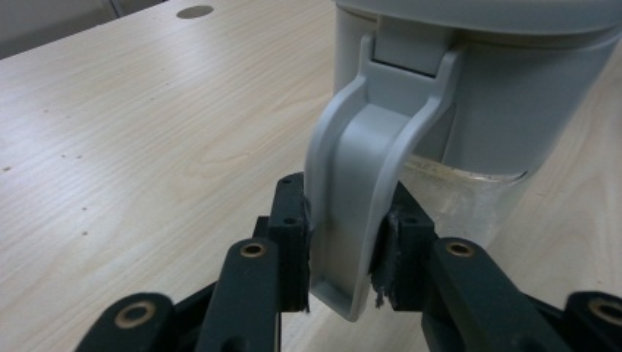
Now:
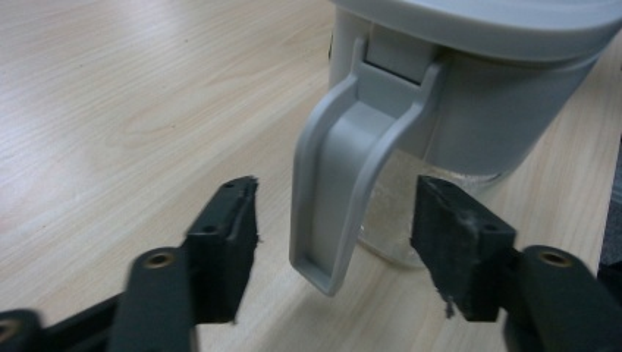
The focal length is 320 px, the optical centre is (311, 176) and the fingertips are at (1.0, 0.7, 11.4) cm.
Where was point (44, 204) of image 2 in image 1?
[136, 236]
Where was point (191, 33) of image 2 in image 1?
[250, 60]
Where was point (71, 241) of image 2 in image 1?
[164, 274]
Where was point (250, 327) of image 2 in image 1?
out of view
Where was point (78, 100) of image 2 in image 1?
[154, 132]
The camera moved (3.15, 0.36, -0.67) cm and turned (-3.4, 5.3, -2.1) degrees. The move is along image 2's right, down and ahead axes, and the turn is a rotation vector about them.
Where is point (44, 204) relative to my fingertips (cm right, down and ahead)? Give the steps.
Match in image 1: (136, 236)
Lens distortion: small
Corrected for the turn = (136, 236) rotated by (3.4, -5.3, 2.1) degrees = (95, 212)
Shift in x = 95 - 44 = 51 px
Pixels from centre = 95 - 311 = -216 px
Depth = (focal length × move right - pixels from centre × move ahead) / shift = (320 × 3.15 - (-216) × (-0.67)) / 51 = (1008 - 144.72) / 51 = 863.28 / 51 = 16.9 cm
Right of the camera = (x - centre x) × depth / focal length = (44 - 311) × 16.9 / 320 = -14.1 cm
Down from the camera = (y - centre y) × depth / focal length = (204 - 176) × 16.9 / 320 = 1.5 cm
From the fingertips = (right, down, depth) - fingertips = (-14.1, 1.5, 16.9) - (1.0, 0.7, 11.4) = (-15.1, 0.8, 5.5) cm
If I closed now, would that point be between the fingertips? no
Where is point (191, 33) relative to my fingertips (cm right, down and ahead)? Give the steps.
Match in image 1: (250, 60)
Lens distortion: small
Corrected for the turn = (250, 60) rotated by (3.4, -5.3, 2.1) degrees = (222, 32)
Shift in x = 222 - 191 = 31 px
Pixels from centre = 222 - 311 = -89 px
Depth = (focal length × move right - pixels from centre × move ahead) / shift = (320 × 3.15 - (-89) × (-0.67)) / 31 = (1008 - 59.63) / 31 = 948.37 / 31 = 30.6 cm
Right of the camera ≈ -11.6 cm
Down from the camera ≈ -13.9 cm
From the fingertips = (right, down, depth) - fingertips = (-11.6, -13.9, 30.6) - (1.0, 0.7, 11.4) = (-12.6, -14.6, 19.2) cm
If I closed now, would that point be between the fingertips? no
